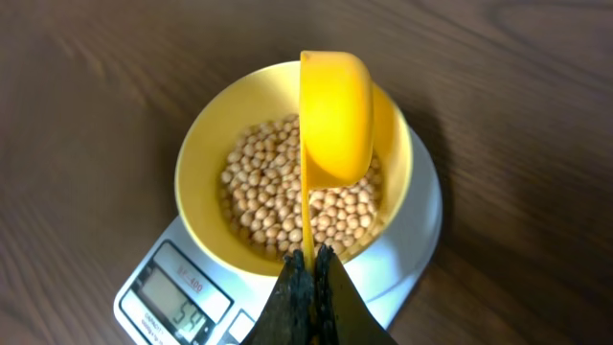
Starting from the current fingertip position, how should the arm move in the gripper frame to reach the small pale yellow bowl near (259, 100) in inches? A rough figure will do. Use a full sentence.

The displacement from the fingertips to the small pale yellow bowl in the end-effector frame is 1 in left, 1 in up and 5 in forward.

Estimate how far the scale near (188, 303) sits to the left or right of the gripper tips. (in inches) A rough figure will do. Use a full sentence.

The off-center distance of the scale from the gripper centerline is 3 in left.

Quick one: gripper-relative move to the display, all three components in inches? A rough figure will do. Use a full sentence.

The three-part move needed to put the fingertips on the display is 3 in left, 4 in down and 3 in forward.

How far does the arm still need to advance before the fingertips are even with the bright yellow scoop in inches? A rough figure will do. Use a full sentence.

The axial distance from the jaws to the bright yellow scoop is 2 in.

In this wrist-cam shot, is the bright yellow scoop right of the fingers?

Yes.

